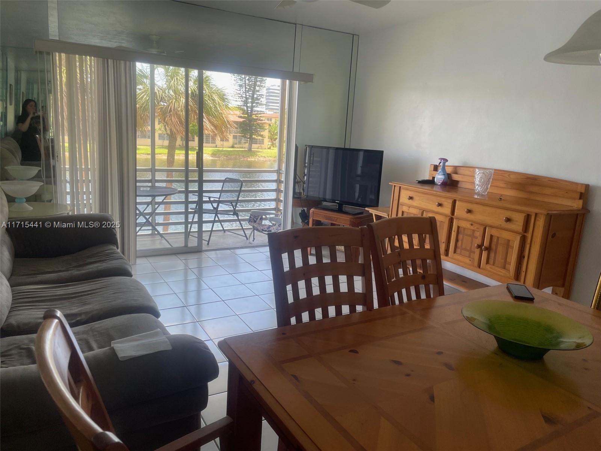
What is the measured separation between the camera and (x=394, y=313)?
1468 mm

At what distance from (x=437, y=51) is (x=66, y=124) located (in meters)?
3.52

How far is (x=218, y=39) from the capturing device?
452cm

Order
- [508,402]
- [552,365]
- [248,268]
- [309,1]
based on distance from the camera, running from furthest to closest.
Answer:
[248,268]
[309,1]
[552,365]
[508,402]

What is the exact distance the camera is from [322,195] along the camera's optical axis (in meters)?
5.02

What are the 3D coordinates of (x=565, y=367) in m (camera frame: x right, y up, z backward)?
(0.74, -0.40, -1.18)

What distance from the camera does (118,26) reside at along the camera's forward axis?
3979 millimetres

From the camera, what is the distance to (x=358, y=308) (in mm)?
3100

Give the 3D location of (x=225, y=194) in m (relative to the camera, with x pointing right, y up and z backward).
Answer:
(-0.90, 0.38, -5.10)

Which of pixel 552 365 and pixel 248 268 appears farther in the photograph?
pixel 248 268

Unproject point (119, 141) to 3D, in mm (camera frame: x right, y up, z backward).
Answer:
(-1673, 777, -3932)

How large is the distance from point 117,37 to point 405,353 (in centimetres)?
404

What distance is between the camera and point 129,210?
4078 millimetres

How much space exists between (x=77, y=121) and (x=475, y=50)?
3.59 m

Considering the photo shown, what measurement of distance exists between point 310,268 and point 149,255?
3439 millimetres

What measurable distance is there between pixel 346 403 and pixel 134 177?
11.9 ft

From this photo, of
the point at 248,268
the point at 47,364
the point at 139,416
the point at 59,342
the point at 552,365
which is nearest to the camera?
the point at 47,364

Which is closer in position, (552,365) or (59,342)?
(59,342)

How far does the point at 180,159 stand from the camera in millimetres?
4555

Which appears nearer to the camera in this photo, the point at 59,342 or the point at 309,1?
the point at 59,342

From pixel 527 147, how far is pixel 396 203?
1.18 m

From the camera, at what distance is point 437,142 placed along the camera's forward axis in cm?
423

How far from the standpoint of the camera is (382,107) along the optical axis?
16.1 ft
